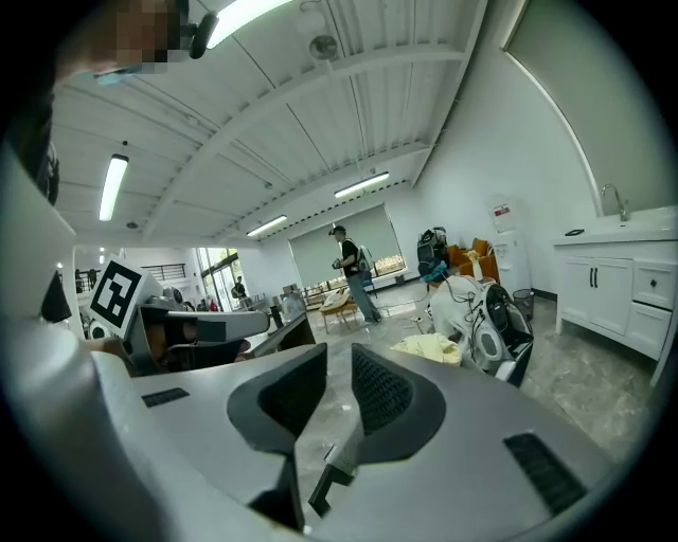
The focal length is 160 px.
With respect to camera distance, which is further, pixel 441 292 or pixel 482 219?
pixel 482 219

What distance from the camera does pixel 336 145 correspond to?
6.946 feet

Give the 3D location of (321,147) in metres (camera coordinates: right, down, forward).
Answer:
(-0.275, -1.835, 2.077)

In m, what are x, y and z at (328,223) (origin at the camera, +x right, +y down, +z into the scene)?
(-0.312, -1.302, 4.537)

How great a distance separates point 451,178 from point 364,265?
7.430ft

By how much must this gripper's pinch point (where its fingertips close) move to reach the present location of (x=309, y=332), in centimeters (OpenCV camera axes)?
(-28.9, 58.6, 140.2)

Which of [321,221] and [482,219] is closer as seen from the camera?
[482,219]

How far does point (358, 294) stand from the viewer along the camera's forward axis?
2.45m

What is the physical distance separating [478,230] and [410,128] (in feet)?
6.59

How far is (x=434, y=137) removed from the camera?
6.540 feet

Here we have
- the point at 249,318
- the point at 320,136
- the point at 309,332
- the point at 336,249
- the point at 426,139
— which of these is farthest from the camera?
the point at 336,249

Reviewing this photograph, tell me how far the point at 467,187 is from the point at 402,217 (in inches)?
86.81

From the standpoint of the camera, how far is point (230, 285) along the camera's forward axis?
15.173 feet

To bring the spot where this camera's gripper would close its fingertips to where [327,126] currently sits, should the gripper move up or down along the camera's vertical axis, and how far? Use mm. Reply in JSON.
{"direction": "up", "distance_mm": 1928}

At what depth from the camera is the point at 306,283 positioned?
4.75 m

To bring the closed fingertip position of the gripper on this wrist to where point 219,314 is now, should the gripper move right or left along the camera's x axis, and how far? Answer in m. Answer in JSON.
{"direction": "left", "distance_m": 0.105}

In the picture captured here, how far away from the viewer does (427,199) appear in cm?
358.7

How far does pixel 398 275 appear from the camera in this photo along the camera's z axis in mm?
4292

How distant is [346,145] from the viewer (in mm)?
2175

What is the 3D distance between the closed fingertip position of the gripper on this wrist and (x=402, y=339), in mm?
1968

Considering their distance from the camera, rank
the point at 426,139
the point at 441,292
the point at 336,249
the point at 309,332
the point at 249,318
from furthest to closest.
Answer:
the point at 336,249 > the point at 426,139 > the point at 309,332 > the point at 441,292 > the point at 249,318

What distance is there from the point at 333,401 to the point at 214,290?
221.11 inches

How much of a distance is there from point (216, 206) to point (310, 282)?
10.207 feet

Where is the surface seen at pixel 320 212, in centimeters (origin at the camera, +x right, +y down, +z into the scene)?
(-57.0, -167.5, 457.2)

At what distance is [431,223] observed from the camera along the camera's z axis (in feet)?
12.77

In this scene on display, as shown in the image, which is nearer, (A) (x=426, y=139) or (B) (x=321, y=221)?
(A) (x=426, y=139)

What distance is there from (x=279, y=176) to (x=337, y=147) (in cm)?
108.4
